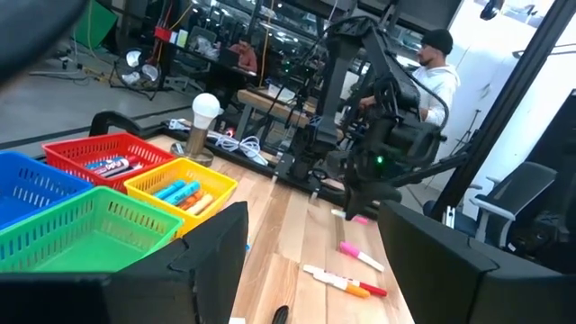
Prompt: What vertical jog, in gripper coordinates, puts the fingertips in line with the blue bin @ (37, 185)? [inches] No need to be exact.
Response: 3 inches down

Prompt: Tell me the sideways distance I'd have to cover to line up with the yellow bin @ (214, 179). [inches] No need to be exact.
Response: 6 inches left

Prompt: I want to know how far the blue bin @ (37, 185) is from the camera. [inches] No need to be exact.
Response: 14 inches

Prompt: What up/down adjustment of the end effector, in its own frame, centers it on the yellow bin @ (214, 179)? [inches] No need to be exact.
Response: 6 inches down

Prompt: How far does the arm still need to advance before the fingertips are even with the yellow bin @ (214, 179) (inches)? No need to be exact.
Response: 15 inches

